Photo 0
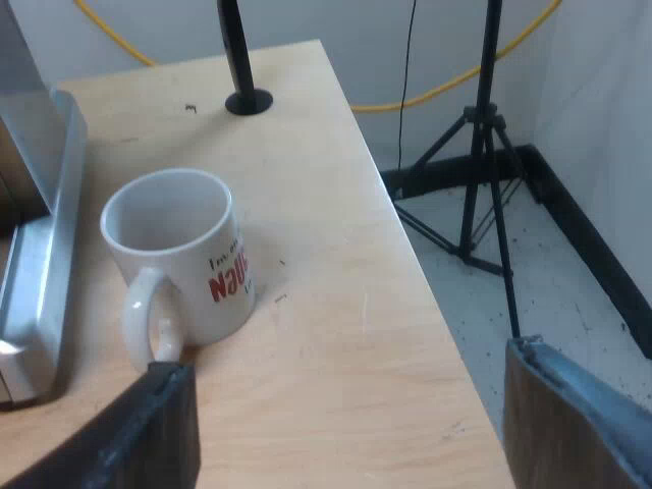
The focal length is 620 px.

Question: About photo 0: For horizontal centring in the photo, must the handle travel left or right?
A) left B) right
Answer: B)

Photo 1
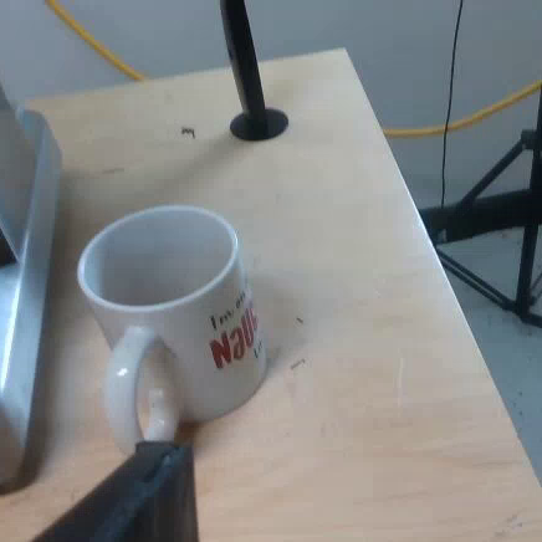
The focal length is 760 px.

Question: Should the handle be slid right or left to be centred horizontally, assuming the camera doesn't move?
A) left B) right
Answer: B)

